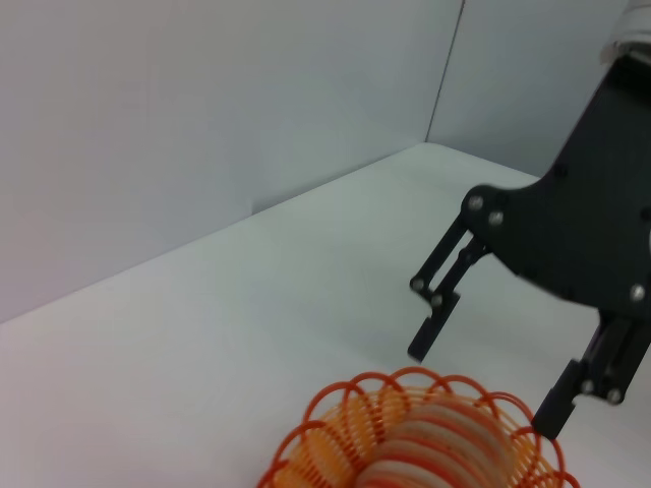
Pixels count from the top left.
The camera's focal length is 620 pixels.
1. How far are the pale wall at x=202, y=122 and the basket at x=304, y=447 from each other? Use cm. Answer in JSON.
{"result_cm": 28}
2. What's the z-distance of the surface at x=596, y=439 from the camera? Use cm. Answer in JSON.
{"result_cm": 39}
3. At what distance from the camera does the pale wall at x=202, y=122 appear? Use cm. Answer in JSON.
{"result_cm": 49}
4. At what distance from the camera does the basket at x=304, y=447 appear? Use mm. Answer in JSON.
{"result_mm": 297}
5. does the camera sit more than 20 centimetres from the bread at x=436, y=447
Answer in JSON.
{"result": true}
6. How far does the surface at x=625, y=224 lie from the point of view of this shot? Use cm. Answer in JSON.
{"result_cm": 20}
